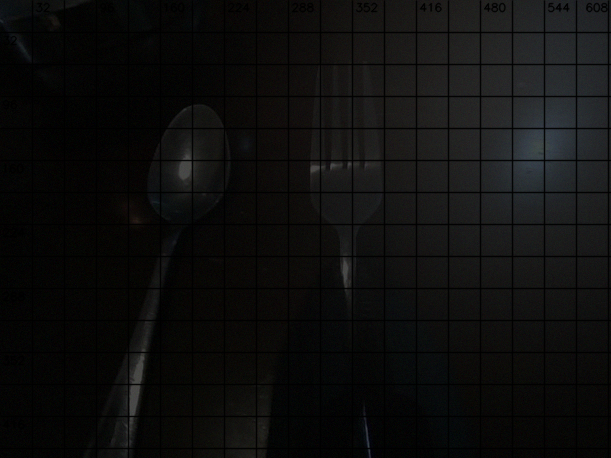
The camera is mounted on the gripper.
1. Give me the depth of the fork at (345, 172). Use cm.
Approximately 12.4 centimeters.
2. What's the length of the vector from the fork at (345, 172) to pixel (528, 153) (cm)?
Approximately 8.7 centimeters.
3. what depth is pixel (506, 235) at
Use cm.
Approximately 13.5 centimeters.
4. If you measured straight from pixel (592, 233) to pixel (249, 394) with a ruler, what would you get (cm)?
Approximately 12.5 centimeters.
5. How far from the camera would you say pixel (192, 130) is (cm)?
Approximately 16.8 centimeters.
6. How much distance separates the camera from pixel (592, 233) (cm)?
Approximately 13.3 centimeters.
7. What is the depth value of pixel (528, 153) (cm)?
Approximately 15.9 centimeters.
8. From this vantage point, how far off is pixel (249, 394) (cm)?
Approximately 11.4 centimeters.
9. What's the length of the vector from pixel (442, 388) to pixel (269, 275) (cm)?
Approximately 6.5 centimeters.
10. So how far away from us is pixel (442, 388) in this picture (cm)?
Approximately 6.9 centimeters.
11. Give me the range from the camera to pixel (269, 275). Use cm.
Approximately 12.2 centimeters.
